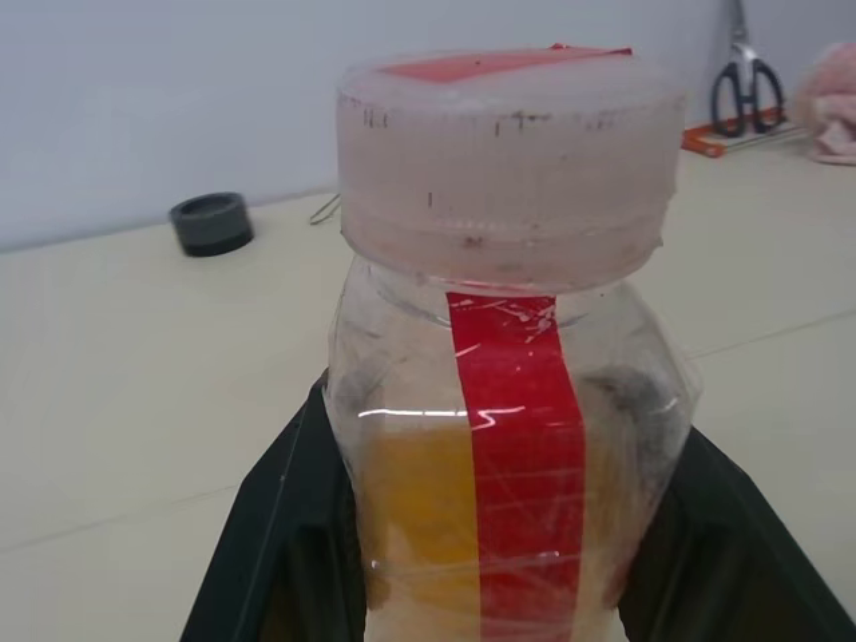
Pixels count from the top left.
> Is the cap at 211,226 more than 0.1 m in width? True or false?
false
